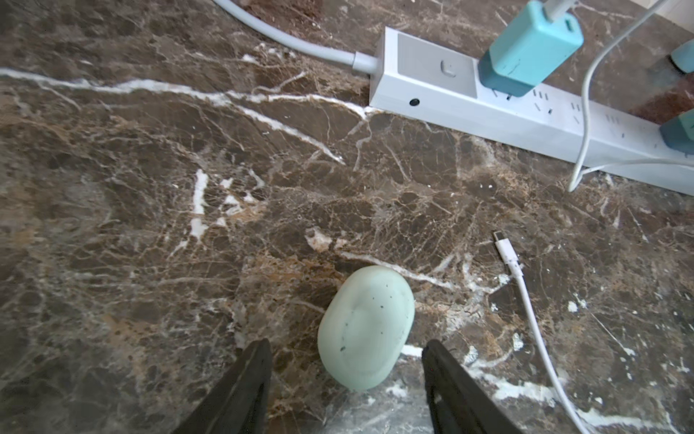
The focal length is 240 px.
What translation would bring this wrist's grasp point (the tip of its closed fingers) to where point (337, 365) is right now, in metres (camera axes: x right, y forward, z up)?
(-0.003, 0.013, -0.012)

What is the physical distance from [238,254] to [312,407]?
0.279 ft

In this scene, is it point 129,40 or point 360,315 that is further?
point 129,40

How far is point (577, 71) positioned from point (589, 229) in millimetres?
200

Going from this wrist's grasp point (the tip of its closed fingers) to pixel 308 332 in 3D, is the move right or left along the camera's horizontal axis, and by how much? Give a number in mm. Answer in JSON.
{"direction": "left", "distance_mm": 20}

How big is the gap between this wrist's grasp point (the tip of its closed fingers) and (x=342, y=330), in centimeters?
1.6

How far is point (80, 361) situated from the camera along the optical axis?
10.8 cm

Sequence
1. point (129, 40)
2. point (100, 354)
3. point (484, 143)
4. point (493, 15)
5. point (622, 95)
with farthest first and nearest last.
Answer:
point (622, 95) > point (493, 15) > point (484, 143) > point (129, 40) > point (100, 354)

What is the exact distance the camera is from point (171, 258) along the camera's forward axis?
0.129m

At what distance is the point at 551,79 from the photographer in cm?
27.2

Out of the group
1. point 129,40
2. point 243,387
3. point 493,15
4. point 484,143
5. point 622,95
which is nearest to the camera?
point 243,387

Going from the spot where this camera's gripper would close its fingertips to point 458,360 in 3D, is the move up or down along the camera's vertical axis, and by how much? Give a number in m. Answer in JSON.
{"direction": "down", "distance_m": 0.033}

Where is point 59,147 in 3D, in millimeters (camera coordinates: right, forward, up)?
(-153, 130, 35)

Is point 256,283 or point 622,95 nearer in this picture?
point 256,283

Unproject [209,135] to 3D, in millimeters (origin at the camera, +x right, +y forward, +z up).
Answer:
(-85, 153, 48)

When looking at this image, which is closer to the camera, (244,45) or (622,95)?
(244,45)

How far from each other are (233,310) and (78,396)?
67 mm

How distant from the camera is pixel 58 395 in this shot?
104 mm

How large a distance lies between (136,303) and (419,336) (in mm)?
154

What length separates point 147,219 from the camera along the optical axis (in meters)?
0.131

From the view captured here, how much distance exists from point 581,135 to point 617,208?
94 millimetres

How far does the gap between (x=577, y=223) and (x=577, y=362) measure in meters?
0.108

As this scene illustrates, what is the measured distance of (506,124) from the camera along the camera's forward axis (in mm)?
197

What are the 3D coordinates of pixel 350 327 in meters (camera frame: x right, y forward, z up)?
(0.003, 0.113, -0.048)

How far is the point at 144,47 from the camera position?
6.25 inches

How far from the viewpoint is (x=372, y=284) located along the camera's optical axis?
0.120 meters

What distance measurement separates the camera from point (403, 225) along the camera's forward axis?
0.169 meters
